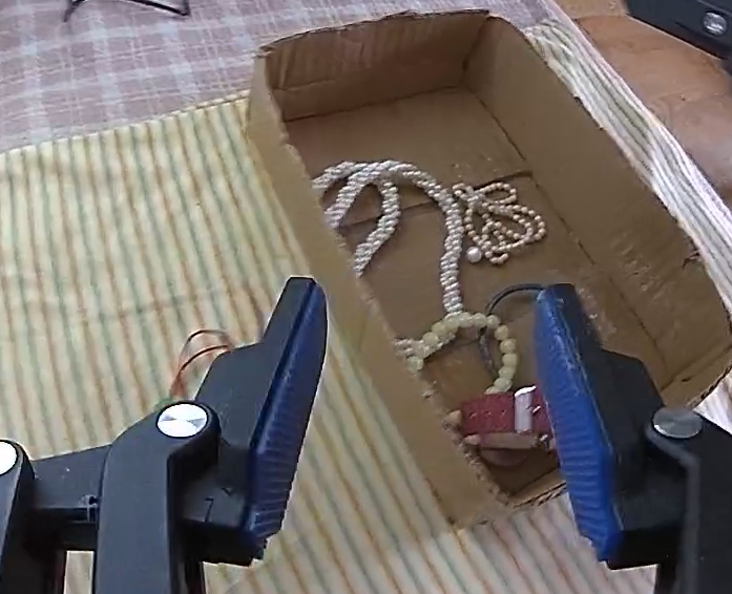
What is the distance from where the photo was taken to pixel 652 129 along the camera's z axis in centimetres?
43.6

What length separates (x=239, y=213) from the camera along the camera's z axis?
12.99 inches

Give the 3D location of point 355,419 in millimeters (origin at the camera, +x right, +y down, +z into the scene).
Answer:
(-5, 57, 295)

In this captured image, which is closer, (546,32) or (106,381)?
(106,381)

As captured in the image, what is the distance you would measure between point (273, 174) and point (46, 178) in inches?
4.81

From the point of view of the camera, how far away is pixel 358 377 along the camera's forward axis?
30.6cm

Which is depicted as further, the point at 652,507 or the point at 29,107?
the point at 29,107

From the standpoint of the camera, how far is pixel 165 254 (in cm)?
30.9

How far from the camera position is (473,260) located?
1.132ft

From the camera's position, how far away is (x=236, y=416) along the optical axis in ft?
0.283

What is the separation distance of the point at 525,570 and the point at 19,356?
0.246 meters

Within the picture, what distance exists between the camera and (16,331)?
0.889ft

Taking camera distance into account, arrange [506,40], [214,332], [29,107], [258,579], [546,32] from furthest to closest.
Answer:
[546,32] → [506,40] → [29,107] → [214,332] → [258,579]

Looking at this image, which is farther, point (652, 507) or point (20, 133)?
point (20, 133)

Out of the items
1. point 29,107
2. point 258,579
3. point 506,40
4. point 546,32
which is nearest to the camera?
point 258,579

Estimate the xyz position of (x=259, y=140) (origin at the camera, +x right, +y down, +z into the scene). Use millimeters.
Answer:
(-56, -80, 328)

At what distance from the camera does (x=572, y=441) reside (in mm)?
89

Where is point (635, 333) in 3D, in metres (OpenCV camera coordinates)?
(0.149, 0.026, 0.343)

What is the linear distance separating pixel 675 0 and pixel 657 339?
243mm

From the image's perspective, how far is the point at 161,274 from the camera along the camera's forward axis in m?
0.304

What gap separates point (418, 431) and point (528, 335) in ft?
0.306

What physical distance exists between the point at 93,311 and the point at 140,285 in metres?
0.026

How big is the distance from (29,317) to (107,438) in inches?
2.67
